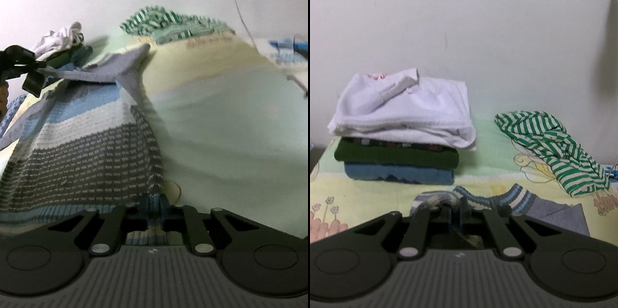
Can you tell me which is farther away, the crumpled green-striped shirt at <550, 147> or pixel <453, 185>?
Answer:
The crumpled green-striped shirt at <550, 147>.
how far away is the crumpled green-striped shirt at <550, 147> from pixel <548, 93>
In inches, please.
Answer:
8.1in.
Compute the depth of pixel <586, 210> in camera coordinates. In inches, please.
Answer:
12.2in.
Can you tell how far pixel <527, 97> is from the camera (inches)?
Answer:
19.7in.
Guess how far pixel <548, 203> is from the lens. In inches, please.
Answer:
11.6in.
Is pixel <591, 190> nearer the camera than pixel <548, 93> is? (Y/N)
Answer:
Y.
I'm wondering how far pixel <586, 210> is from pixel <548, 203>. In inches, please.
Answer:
4.9in.
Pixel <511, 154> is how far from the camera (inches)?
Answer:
17.0in.
